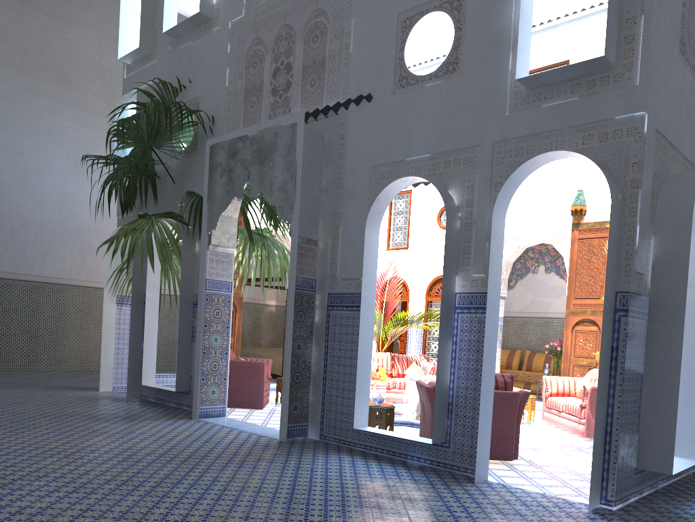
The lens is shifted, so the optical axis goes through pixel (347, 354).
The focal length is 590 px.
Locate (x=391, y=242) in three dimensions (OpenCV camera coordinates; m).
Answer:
(0.75, -1.91, 10.15)

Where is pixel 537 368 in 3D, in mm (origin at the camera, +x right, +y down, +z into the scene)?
(3304, 237, 10317)

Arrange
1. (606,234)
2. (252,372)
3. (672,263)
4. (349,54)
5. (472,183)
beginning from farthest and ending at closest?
(606,234), (252,372), (349,54), (472,183), (672,263)

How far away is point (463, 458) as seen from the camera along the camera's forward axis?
3629 mm

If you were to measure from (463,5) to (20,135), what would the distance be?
289 inches

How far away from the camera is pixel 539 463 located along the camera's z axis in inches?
181

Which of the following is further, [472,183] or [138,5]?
[138,5]

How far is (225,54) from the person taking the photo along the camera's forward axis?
17.7ft

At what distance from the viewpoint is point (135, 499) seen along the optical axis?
270cm

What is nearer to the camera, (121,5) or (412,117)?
(412,117)

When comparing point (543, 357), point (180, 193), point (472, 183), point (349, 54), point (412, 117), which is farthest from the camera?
point (543, 357)

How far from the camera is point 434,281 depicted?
940cm

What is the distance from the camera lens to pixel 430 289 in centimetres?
945

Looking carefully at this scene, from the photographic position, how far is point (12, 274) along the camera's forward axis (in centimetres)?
858

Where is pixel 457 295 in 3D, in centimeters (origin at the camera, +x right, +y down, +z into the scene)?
(68, -37, 368)

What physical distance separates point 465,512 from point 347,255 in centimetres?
217

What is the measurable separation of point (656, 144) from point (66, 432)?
4.11 metres

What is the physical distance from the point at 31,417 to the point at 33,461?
1612 mm

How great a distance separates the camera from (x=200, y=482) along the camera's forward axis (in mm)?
3078

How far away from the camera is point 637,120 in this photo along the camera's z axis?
2.97m

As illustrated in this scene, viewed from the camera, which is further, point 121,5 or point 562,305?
point 562,305

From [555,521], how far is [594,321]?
5475 millimetres

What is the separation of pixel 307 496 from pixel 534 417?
178 inches
